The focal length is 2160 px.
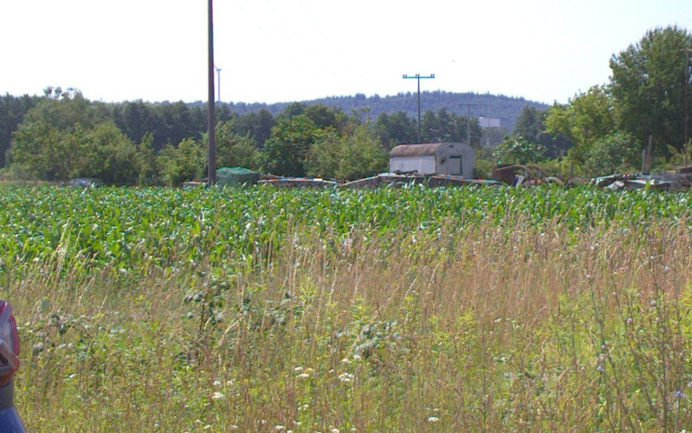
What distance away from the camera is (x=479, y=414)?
25.5ft

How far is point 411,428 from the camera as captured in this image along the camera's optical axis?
8.98 m

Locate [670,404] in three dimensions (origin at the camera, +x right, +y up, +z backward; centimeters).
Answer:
(137, -79, -915)

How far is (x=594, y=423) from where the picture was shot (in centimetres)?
792

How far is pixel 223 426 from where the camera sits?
9.37 m

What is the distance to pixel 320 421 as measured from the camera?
870 centimetres

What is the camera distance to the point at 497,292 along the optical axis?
1465 centimetres

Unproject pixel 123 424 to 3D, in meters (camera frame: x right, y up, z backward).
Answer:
(-0.98, -0.91, -9.50)

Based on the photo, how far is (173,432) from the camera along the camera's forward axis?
920 cm

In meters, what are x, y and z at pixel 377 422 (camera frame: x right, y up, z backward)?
(0.13, -0.86, -9.06)

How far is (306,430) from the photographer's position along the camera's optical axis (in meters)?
8.67

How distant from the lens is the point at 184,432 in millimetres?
9271
